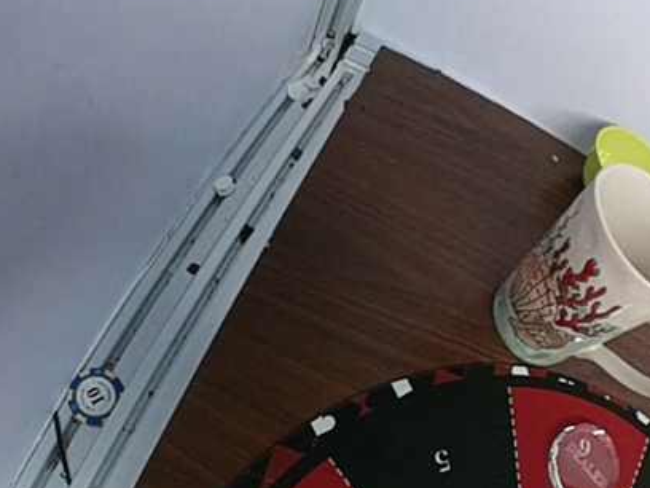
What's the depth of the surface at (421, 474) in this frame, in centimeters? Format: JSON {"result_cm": 30.4}
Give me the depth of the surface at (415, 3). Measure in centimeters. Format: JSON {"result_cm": 48.4}
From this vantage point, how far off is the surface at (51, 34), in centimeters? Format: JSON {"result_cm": 15.6}
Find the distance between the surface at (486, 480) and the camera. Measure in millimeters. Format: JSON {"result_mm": 311}
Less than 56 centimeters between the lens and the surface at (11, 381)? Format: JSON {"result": true}
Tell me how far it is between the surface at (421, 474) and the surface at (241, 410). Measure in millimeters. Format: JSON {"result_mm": 117}
